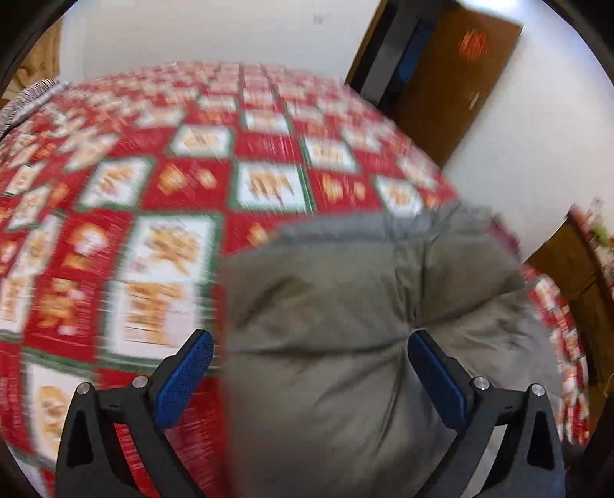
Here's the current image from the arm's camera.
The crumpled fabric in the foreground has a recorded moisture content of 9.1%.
Operator: Estimate depth: pixel column 288, row 219. Tell me briefly.
Robot: Looks like 8.6 in.
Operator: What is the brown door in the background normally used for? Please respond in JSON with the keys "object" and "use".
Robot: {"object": "door", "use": "closing off or giving access to a room or space"}
Operator: Compared with the cover at column 153, row 184, is pixel column 314, row 122 closer to the camera?
Robot: no
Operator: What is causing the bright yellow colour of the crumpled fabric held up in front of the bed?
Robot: The crumpled fabric is not bright yellow; it is grey.
Operator: The cover at column 153, row 184 from pixel column 205, row 241, distance? Tell me briefly.
Robot: approx 4.1 in
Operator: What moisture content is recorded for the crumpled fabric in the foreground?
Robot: The recorded moisture content of the crumpled fabric is 9.1%.
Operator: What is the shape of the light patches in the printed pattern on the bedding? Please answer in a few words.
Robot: Square, with dark green borders.
